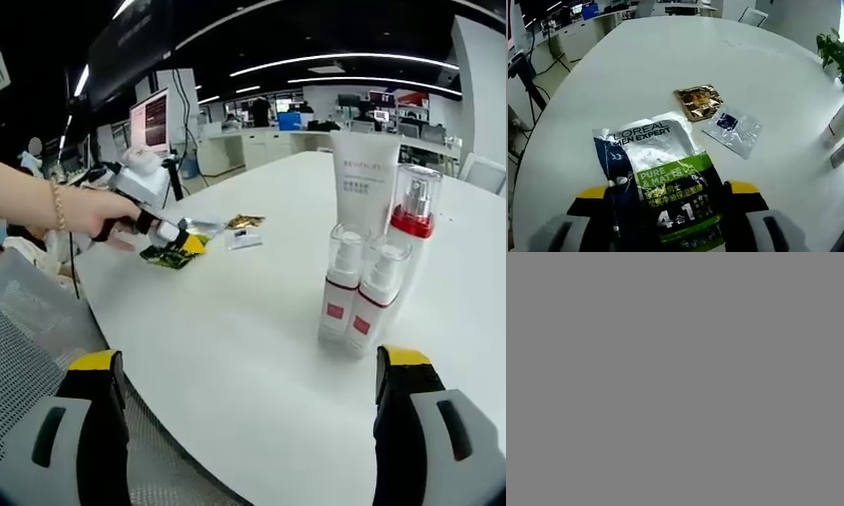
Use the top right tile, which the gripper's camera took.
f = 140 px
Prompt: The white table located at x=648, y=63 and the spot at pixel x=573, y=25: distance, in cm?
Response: 246.1 cm

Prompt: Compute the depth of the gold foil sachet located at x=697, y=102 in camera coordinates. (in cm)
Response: 19.1 cm

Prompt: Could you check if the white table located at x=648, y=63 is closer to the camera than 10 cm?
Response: no

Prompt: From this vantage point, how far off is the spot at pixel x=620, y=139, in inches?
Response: 5.9 in

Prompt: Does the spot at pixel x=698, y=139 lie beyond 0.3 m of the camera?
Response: no

